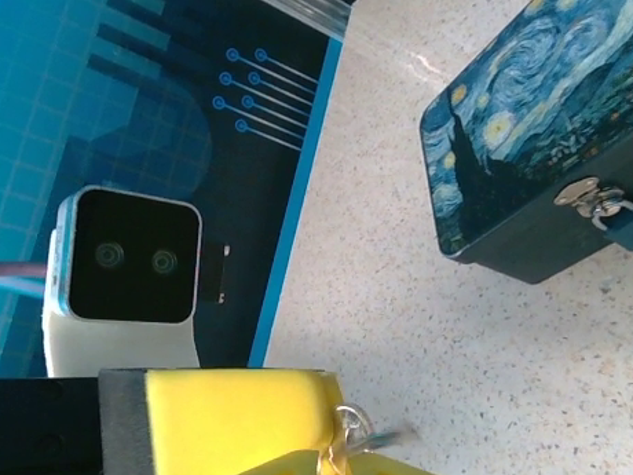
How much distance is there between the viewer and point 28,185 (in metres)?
0.656

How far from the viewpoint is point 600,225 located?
28.5 centimetres

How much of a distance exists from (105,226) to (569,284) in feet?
0.901

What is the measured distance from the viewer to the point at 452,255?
0.318 metres

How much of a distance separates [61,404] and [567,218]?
256mm

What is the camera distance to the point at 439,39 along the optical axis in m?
0.556

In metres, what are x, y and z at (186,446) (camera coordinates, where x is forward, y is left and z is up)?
(0.102, 0.025, -0.041)

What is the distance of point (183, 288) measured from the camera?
0.181m

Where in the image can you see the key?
(365,427)

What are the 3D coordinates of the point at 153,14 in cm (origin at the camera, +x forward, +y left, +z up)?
(73.9, 21.6, 29.5)

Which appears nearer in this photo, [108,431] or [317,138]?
[108,431]

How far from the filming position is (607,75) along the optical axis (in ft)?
0.852

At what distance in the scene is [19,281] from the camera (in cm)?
64.3

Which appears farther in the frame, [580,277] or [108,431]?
[580,277]

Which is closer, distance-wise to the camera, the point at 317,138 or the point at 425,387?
the point at 425,387

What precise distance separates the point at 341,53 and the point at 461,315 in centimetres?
49.6

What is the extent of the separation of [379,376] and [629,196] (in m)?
0.262

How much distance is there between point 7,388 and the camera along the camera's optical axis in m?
0.140
